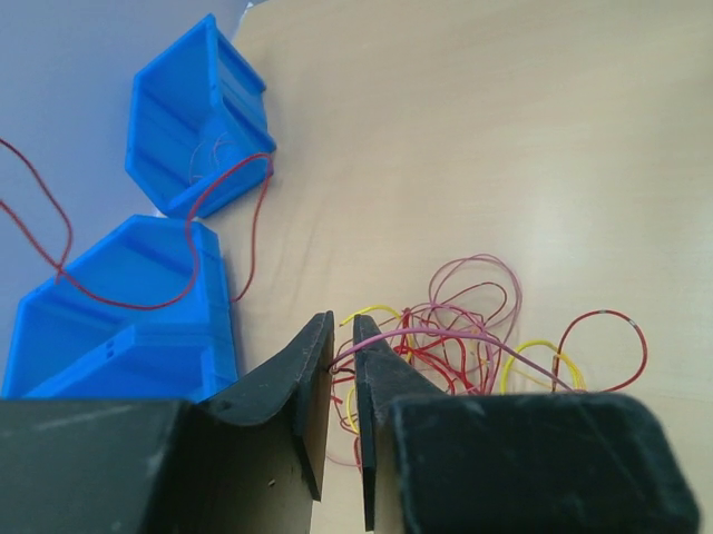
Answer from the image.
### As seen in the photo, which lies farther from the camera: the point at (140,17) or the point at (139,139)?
point at (140,17)

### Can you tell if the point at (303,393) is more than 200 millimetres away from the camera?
No.

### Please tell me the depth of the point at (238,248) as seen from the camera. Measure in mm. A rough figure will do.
532

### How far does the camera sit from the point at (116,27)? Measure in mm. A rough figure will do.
613

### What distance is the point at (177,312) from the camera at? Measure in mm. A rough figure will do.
534

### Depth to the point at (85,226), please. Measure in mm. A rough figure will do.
583

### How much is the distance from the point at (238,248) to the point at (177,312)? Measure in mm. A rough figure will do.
109

